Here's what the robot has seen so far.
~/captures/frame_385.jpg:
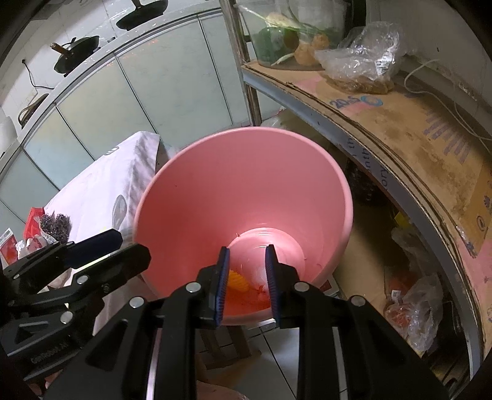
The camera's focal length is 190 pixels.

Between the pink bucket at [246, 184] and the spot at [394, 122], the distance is twenty-two centimetres.
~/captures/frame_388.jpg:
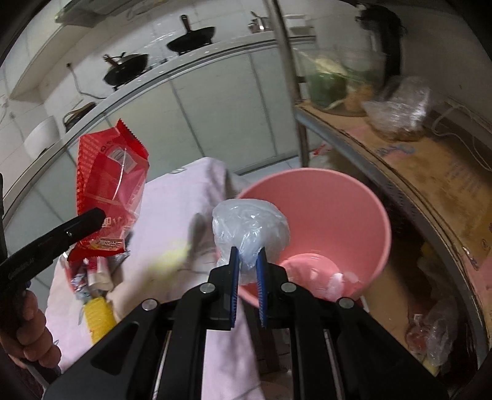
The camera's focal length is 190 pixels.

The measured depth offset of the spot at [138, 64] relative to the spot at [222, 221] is sixty-three centimetres.
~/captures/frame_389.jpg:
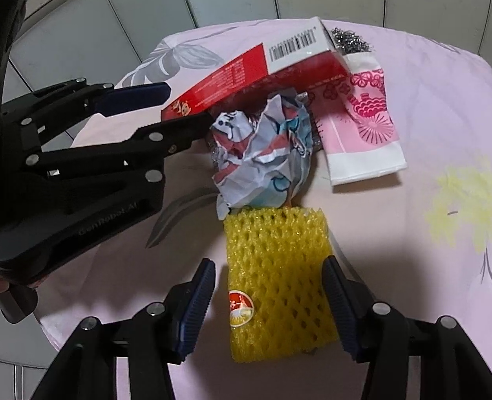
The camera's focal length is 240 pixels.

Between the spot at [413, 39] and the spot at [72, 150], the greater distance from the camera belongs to the spot at [413, 39].
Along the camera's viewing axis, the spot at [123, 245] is seventeen centimetres out.
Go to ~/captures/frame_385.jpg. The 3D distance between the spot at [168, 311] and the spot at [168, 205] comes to nineteen centimetres.
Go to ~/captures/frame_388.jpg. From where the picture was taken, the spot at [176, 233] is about twenty-nine centimetres away.
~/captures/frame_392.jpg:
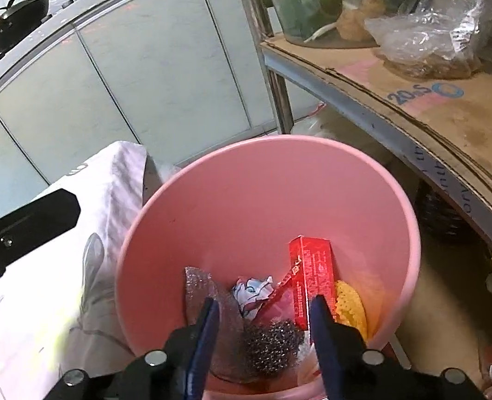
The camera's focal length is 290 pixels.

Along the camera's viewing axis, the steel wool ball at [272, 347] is twenty-six centimetres out.
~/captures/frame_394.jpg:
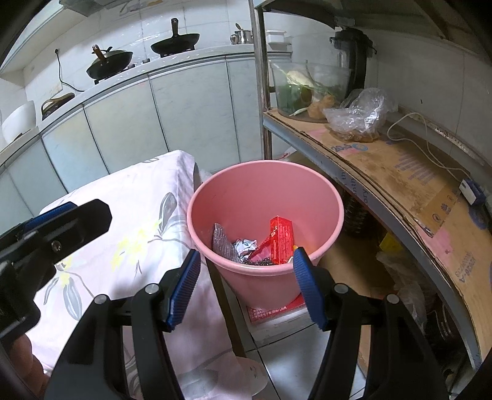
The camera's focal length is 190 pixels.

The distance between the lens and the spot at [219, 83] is eighty-four centimetres.
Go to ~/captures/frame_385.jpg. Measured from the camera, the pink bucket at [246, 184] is twenty-nine centimetres away.
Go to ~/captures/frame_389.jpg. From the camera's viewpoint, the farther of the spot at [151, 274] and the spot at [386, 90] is the spot at [386, 90].
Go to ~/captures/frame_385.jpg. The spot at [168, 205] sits twenty-three centimetres from the camera.
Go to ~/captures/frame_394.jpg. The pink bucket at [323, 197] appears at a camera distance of thirty centimetres.
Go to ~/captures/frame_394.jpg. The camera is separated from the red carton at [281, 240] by thirty-seven centimetres.
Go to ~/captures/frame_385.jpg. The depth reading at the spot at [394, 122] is fifteen centimetres.
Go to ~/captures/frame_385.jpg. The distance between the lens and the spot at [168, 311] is six centimetres.
